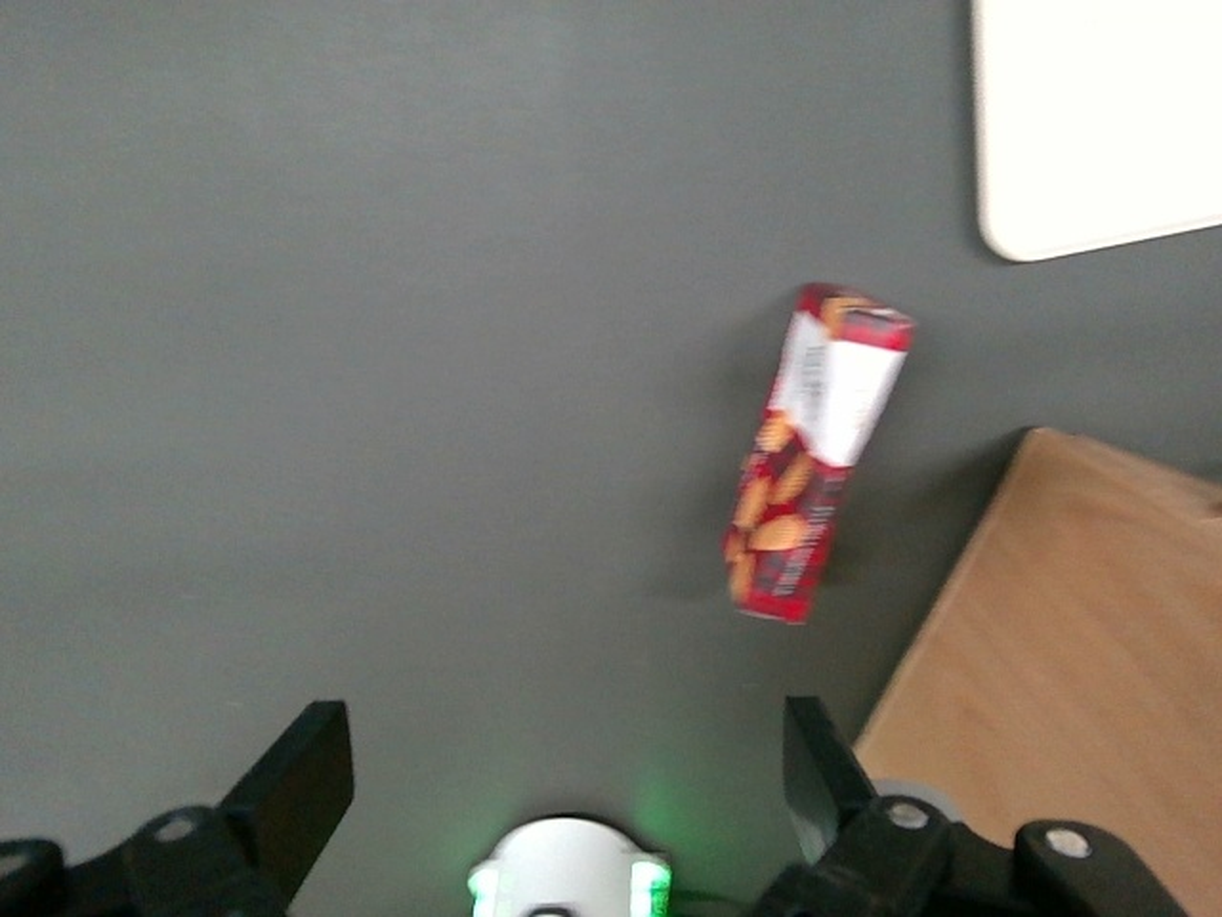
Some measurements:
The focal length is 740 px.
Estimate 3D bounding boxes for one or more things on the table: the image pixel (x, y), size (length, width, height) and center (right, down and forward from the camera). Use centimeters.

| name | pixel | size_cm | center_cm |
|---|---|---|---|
| red snack box | [844, 350] | [20.9, 5.3, 11.1] | [12.9, -0.9, 49.8] |

